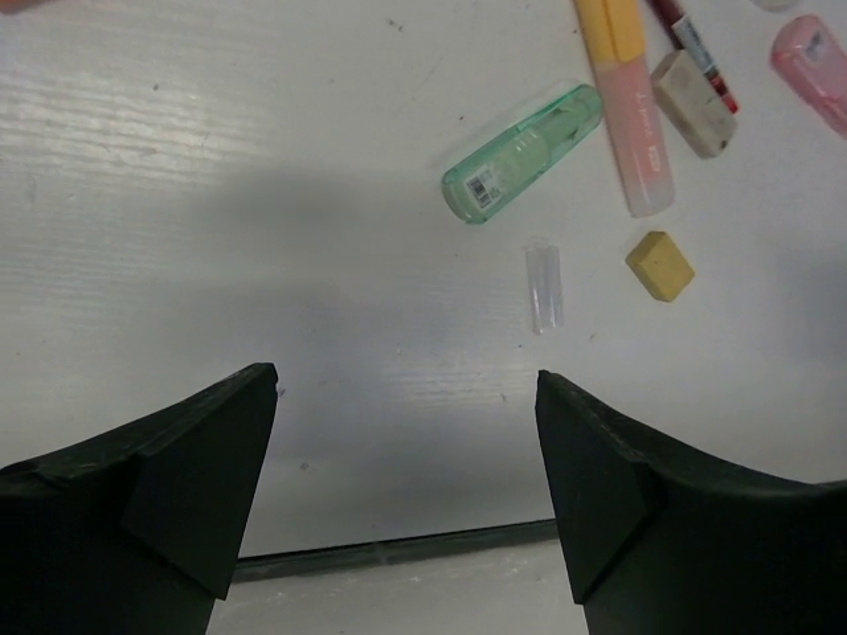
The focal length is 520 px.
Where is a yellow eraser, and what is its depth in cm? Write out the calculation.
Position in the image: (659, 265)
Edge pixels: (642, 241), (679, 291)
Size in the image = sqrt((679 - 642)^2 + (291 - 241)^2) = 62 px
True size: about 3.4 cm
Depth = focal length * true size / size in the image = 520 * 3.4 / 62 = 28.5 cm
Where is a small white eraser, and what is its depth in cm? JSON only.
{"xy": [695, 109], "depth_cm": 25.1}
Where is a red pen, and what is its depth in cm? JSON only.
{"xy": [671, 23], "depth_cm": 24.2}
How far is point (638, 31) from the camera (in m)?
0.226
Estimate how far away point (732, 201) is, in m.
0.286
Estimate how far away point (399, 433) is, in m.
0.252
